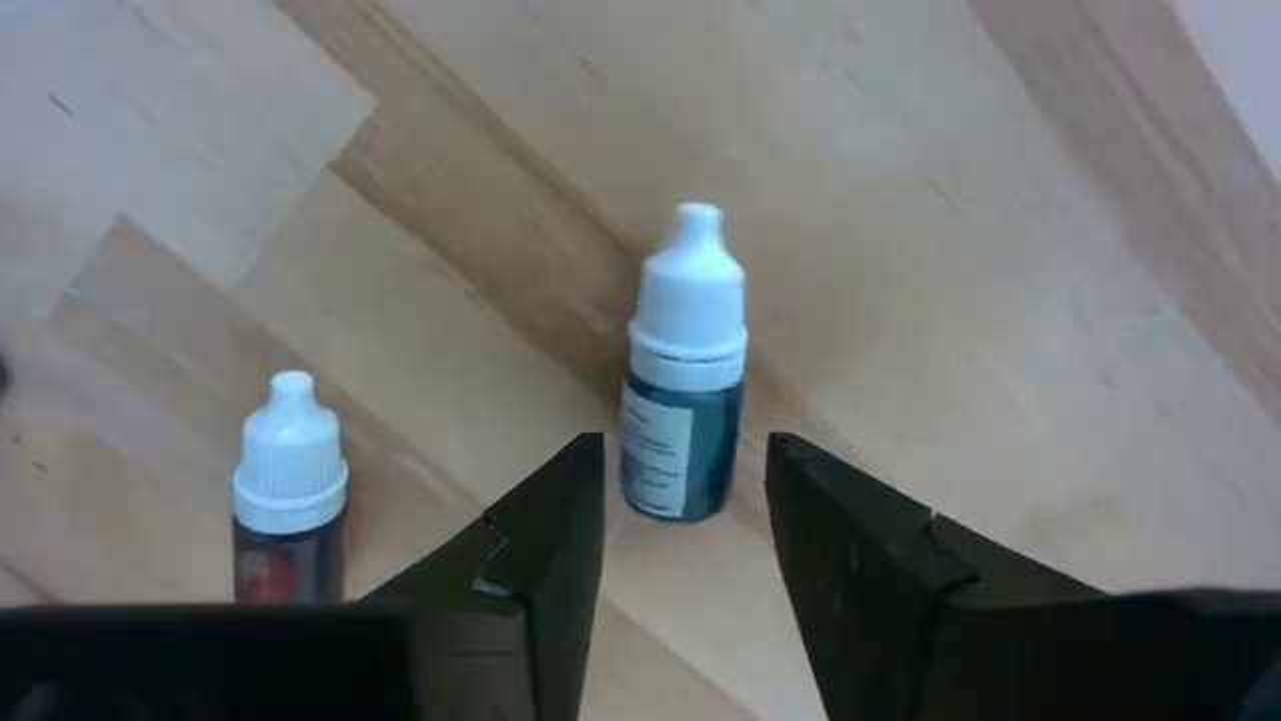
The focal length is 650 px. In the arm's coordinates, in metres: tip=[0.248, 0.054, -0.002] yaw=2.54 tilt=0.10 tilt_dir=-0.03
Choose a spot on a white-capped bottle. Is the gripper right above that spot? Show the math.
White-capped bottle: at (683, 371)
Spot straight below the gripper: (698, 466)
Gap right in the image ≈ -0.003 m
Gap up in the image ≈ 0.022 m
Image right, in the arm's axes = (cos(yaw), sin(yaw)) = (cos(2.54), sin(2.54)) = (-0.824, 0.566)
Image up, in the arm's axes = (-sin(yaw), cos(yaw)) = (-0.566, -0.824)
Move = gap right * image right + gap up * image up = -0.003 * (-0.824, 0.566) + 0.022 * (-0.566, -0.824) = (-0.010, -0.020) m
Goal = tip + move = (0.248, 0.054) + (-0.010, -0.020) = (0.238, 0.034) m
Length of the move = sqrt((-0.010)^2 + (-0.020)^2) = 0.022 m
Lined up (within 0.02 m)? 0.022 >= 0.02, so no
